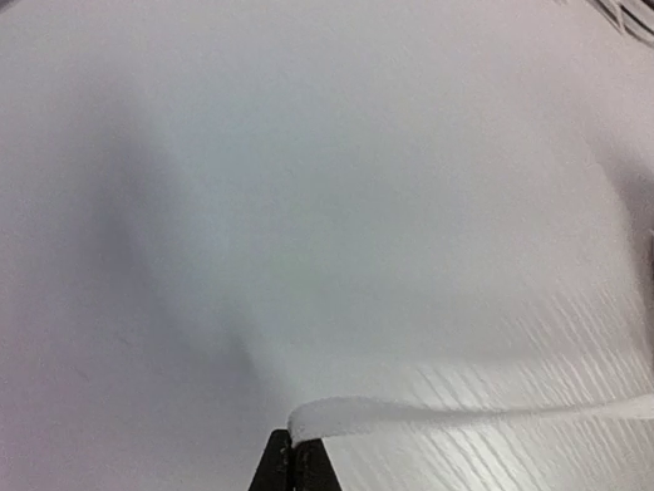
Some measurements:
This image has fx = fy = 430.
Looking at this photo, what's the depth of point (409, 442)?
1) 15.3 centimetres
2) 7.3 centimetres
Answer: 1
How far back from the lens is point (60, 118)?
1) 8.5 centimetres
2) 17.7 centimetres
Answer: 2
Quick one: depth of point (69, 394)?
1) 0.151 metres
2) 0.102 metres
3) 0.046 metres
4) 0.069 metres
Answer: 1
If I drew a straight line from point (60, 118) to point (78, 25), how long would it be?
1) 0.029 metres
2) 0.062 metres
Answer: 2
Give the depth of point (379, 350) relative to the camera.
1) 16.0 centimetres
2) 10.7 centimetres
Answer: 1
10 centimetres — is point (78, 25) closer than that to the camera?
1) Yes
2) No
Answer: 2
